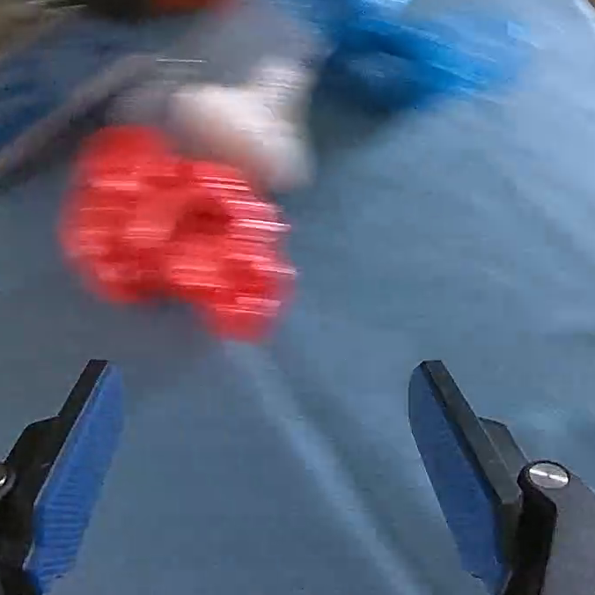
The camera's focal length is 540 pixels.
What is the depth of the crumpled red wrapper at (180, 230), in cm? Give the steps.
True size: about 4.9 cm
Endpoints: (158, 301), (203, 161)
Size in the image = sqrt((203 - 158)^2 + (301 - 161)^2) = 147 px
Depth = focal length * true size / size in the image = 540 * 4.9 / 147 = 18.0 cm
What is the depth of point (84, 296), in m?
0.199
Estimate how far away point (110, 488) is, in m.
0.164
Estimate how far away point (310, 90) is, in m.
0.265
